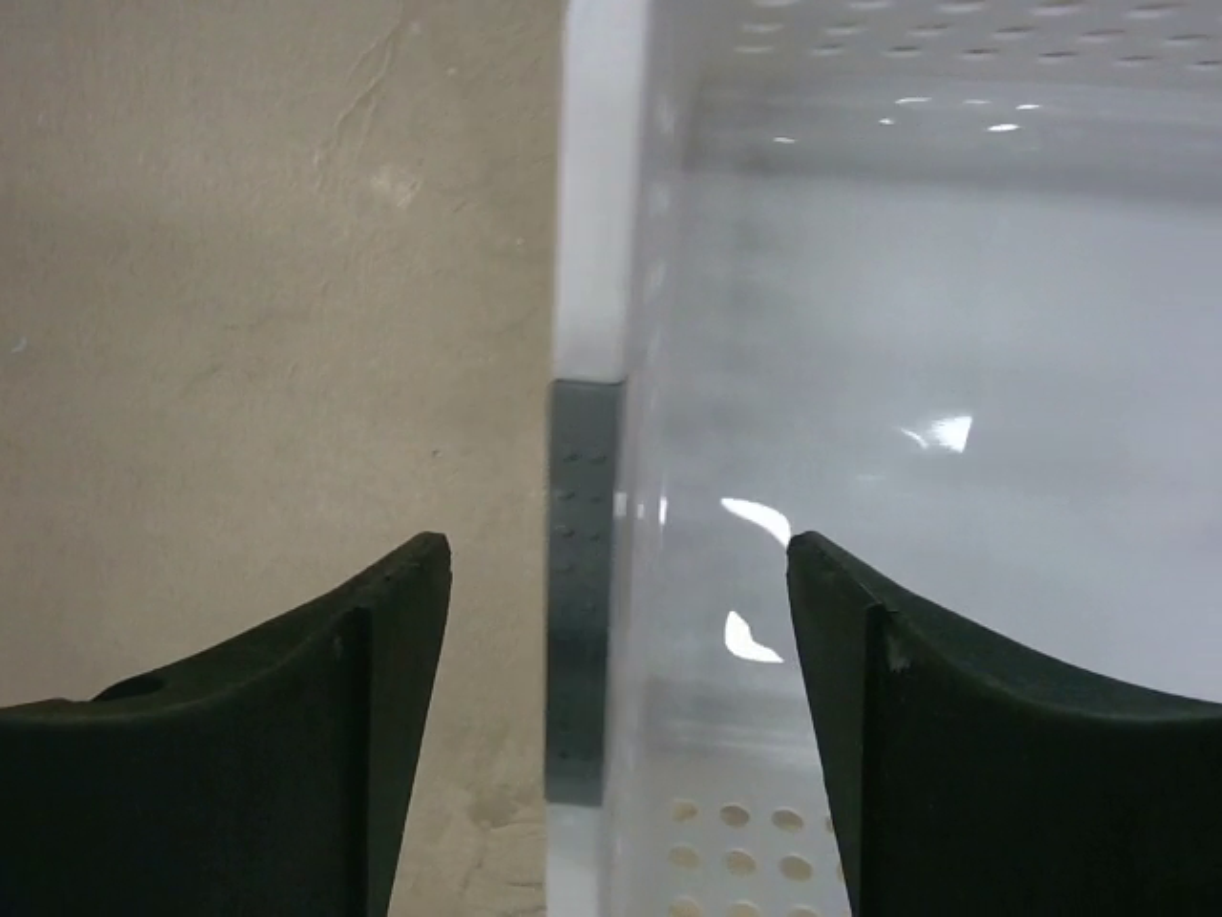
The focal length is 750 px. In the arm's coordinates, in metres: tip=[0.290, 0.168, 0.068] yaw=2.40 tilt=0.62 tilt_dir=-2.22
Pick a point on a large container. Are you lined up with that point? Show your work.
Large container: at (888, 277)
Spot straight below the gripper: (617, 548)
Offset right in the picture ~ 0.062 m
Offset up in the picture ~ 0.050 m
Picture right, in the arm's axes = (cos(yaw), sin(yaw)) = (cos(2.40), sin(2.40)) = (-0.737, 0.675)
Picture up, in the arm's axes = (-sin(yaw), cos(yaw)) = (-0.675, -0.737)
Move = offset right * picture right + offset up * picture up = 0.062 * (-0.737, 0.675) + 0.050 * (-0.675, -0.737) = (-0.079, 0.005) m
New position = tip + move = (0.290, 0.168) + (-0.079, 0.005) = (0.211, 0.173) m
Length of the move = sqrt((-0.079)**2 + 0.005**2) = 0.079 m
Lined up (within 0.02 m)? 0.079 >= 0.02, so no
